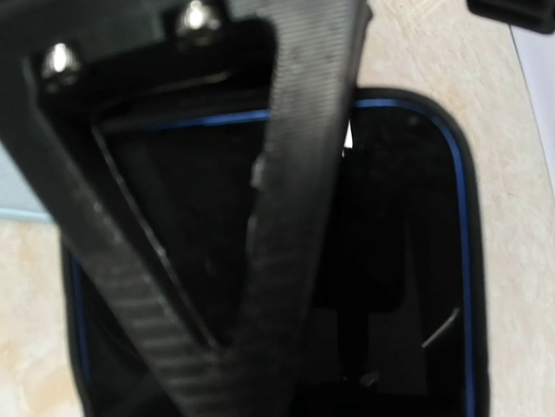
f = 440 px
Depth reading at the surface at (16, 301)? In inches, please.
It's roughly 8.0 in from the lens.
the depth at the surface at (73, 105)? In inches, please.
It's about 2.6 in away.
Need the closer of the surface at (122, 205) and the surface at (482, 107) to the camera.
Pretty sure it's the surface at (122, 205).
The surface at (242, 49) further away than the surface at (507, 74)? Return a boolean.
False
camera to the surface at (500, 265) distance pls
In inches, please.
15.2 in, roughly.
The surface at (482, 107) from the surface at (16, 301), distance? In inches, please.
About 18.1 in, straight-line.
